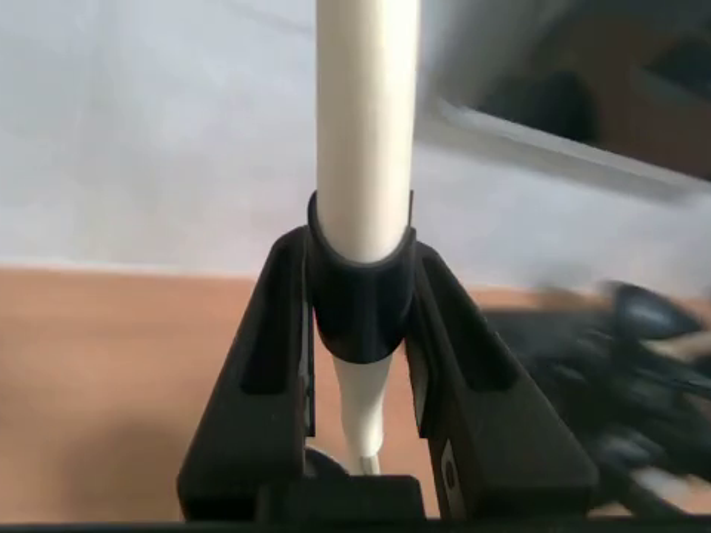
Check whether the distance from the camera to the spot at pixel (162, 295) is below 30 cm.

no

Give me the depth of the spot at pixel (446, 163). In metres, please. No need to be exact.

about 0.82 m

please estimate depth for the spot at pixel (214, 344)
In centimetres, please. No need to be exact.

about 65 cm

